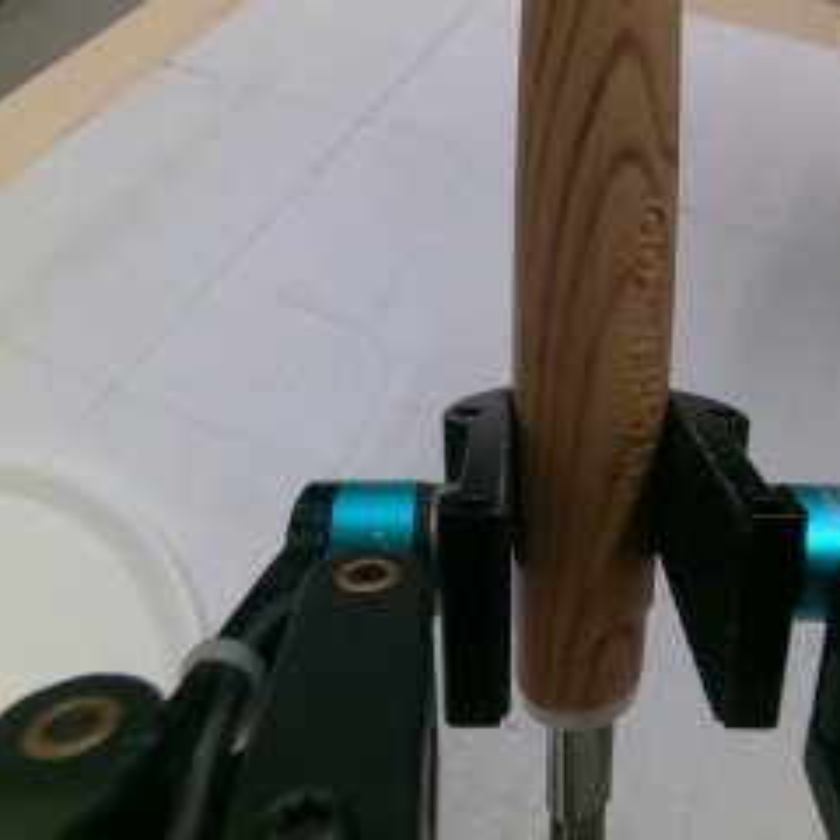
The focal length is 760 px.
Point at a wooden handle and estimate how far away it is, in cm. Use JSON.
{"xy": [600, 43], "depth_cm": 8.1}
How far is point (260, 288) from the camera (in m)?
0.333
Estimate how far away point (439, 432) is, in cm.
29.3
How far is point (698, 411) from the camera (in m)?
0.097
